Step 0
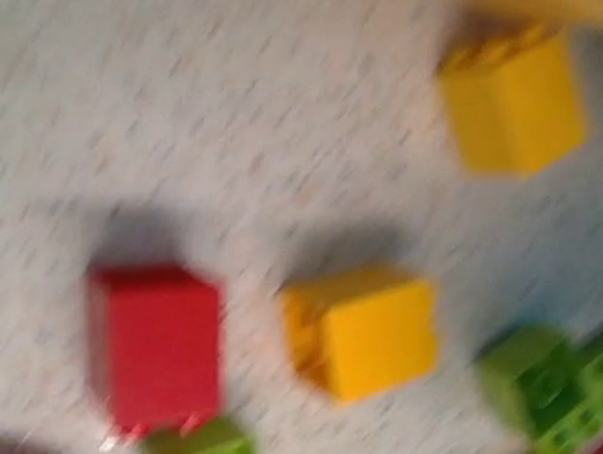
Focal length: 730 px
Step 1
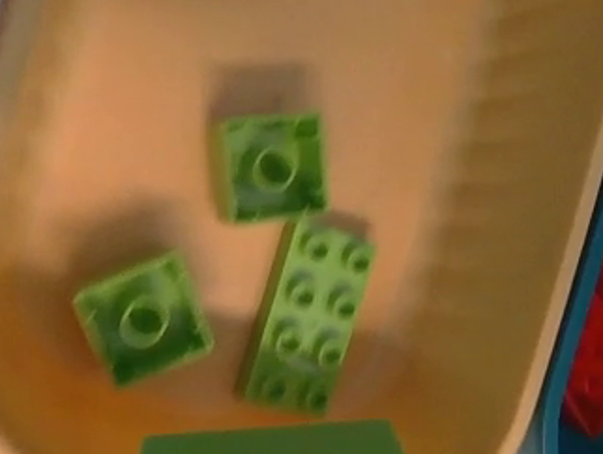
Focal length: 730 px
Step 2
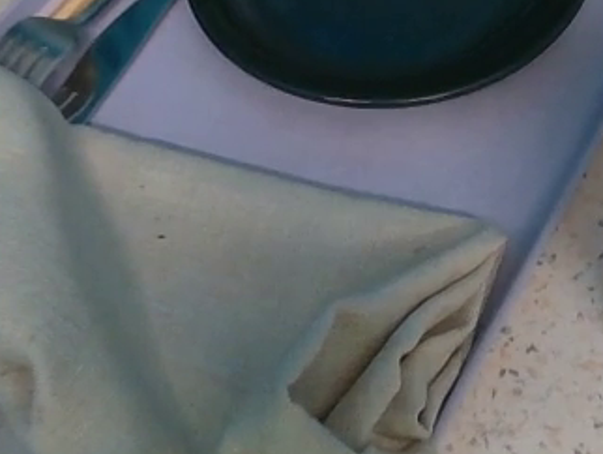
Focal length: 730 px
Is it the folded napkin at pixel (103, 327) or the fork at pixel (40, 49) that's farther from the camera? The fork.
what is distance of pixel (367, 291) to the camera 191 millimetres.
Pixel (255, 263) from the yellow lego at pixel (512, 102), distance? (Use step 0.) 97 millimetres.
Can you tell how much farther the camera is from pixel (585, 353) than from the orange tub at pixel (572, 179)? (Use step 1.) 57 millimetres.
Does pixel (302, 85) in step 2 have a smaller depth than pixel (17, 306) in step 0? Nope.
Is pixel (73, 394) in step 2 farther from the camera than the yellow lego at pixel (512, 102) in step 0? Nope.
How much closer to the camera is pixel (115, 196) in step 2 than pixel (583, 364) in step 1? 37 millimetres.
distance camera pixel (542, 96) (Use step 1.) 240 millimetres.
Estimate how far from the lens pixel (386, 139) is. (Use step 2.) 255 millimetres.
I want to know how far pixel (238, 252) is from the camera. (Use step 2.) 227 millimetres.
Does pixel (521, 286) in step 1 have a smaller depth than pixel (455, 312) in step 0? Yep.
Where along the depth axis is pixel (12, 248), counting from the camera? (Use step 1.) 210 millimetres.
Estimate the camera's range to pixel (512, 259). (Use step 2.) 233 millimetres.
